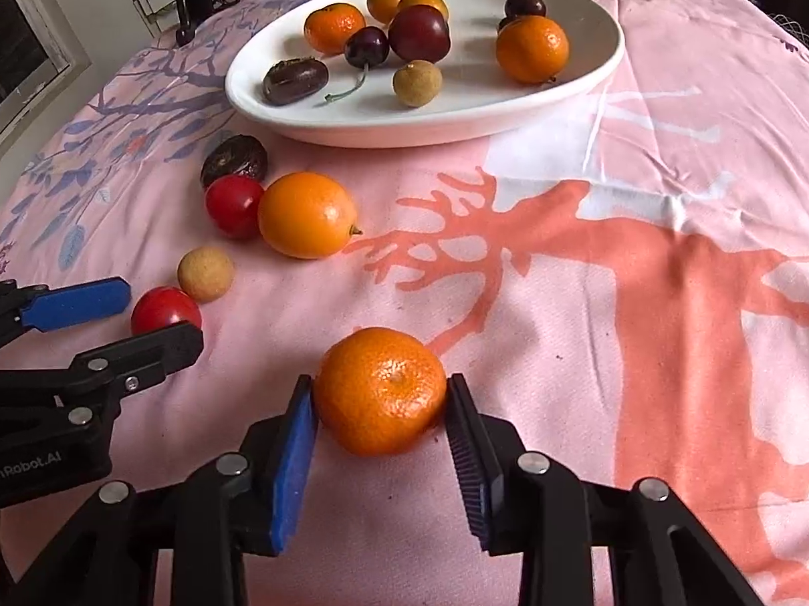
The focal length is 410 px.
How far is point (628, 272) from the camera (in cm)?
13.4
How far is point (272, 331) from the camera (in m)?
0.156
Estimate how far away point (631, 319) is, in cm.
12.4
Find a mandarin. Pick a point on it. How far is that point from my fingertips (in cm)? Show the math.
Where the fingertips would meet: at (387, 395), depth ≈ 12.9 cm
Mandarin: at (380, 391), depth ≈ 10.6 cm
Forward = object depth − fingertip depth = 10.6 − 12.9 = -2.3 cm
Right of the fingertips ≈ -0.2 cm
Down from the fingertips ≈ -0.8 cm
Distance = √(forward² + right² + down²) = √((-2.3)² + (-0.2)² + (-0.8)²) = 2.4 cm
